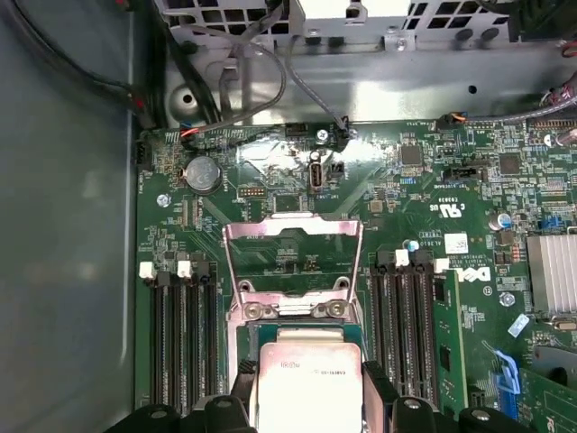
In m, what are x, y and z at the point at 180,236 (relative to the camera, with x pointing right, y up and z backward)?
(-0.063, -0.009, -0.207)

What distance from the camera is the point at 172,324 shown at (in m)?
0.20

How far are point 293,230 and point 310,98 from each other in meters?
0.09

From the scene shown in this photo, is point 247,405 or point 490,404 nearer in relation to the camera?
point 247,405

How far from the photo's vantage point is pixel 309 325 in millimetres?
155

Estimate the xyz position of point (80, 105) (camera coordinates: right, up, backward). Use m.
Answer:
(-0.095, 0.053, -0.162)

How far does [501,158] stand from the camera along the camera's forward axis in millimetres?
210

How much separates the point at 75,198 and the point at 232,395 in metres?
0.11

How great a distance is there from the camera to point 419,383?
19.3 cm

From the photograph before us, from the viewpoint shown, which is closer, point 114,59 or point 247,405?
point 247,405

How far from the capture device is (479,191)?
208mm

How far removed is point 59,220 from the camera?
144 mm

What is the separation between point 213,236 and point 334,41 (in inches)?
5.89

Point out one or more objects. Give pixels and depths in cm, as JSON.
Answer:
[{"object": "cpu cover", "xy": [293, 219], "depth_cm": 15.1}, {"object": "metal case wall", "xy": [73, 226], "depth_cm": 15.3}]

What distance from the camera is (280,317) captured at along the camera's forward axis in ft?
0.65

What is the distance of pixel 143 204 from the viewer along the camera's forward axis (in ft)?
0.69

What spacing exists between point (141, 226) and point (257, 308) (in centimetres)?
8.3

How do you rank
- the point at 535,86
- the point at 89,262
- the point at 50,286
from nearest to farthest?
1. the point at 50,286
2. the point at 89,262
3. the point at 535,86
